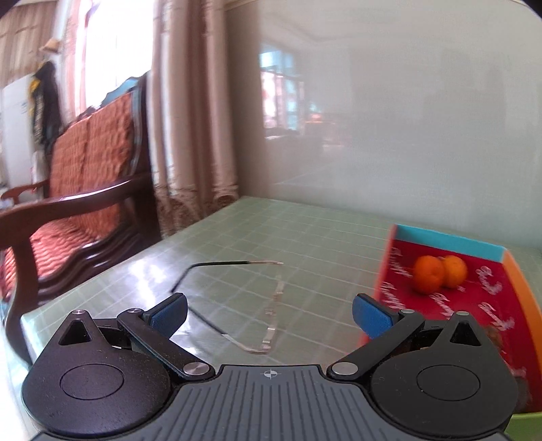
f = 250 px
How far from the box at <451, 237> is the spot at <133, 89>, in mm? 862 millimeters.
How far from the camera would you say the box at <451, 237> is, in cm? 25.8 centimeters.
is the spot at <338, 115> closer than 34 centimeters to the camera No.
